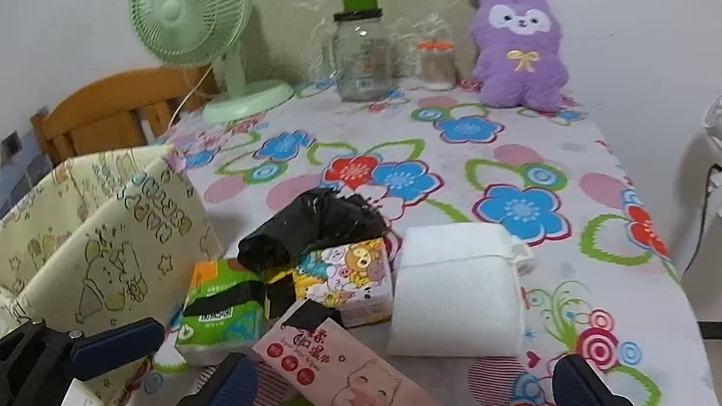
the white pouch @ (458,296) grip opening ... 7.1 centimeters.
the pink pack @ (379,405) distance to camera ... 16.3 centimeters.
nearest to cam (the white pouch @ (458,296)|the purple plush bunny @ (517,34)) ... The white pouch.
